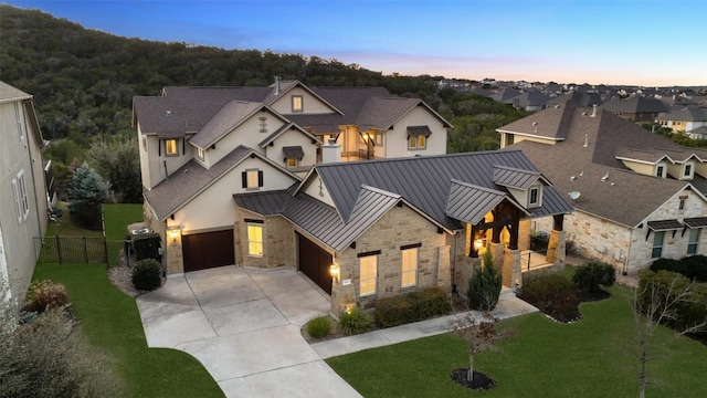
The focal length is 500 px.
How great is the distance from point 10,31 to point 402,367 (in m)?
73.5

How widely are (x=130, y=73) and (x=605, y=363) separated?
6482cm

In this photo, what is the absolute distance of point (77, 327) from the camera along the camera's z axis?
17328 millimetres

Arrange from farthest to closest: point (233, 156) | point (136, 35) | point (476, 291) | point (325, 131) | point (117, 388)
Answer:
point (136, 35) → point (325, 131) → point (233, 156) → point (476, 291) → point (117, 388)

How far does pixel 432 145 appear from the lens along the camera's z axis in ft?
124

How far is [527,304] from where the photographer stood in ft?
68.8

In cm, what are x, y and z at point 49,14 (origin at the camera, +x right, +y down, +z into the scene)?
(-4440, -2683, 7338)

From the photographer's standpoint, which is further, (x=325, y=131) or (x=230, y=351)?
(x=325, y=131)

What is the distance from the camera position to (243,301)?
20.8m

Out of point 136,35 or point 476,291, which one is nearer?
point 476,291

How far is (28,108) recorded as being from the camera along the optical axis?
2653 centimetres

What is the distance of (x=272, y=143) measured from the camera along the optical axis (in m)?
27.1

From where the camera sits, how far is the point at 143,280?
70.2ft

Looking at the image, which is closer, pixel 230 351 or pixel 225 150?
pixel 230 351

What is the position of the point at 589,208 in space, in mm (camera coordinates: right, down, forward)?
(12646, 503, 26969)

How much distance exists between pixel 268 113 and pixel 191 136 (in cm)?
533

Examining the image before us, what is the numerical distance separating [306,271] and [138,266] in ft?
24.0

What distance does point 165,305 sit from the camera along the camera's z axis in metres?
20.2

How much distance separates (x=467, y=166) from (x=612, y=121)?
54.0 ft

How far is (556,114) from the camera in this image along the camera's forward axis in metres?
37.5

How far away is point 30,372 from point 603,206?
2593 centimetres

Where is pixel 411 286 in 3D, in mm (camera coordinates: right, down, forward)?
(2371, 3590, 20562)

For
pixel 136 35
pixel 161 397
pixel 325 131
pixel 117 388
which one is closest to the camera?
pixel 117 388
